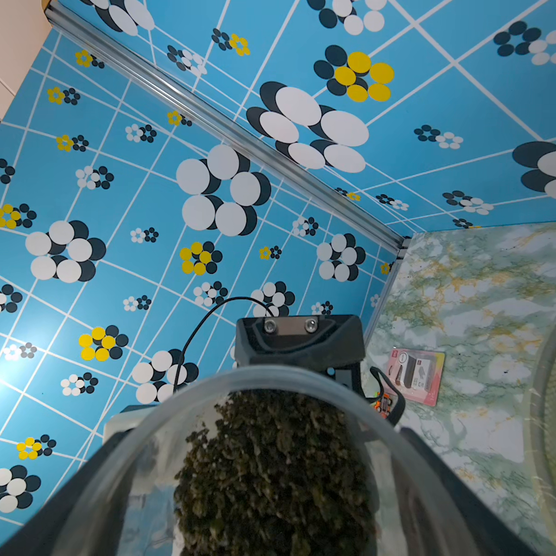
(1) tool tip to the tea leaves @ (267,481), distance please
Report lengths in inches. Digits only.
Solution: 0.4
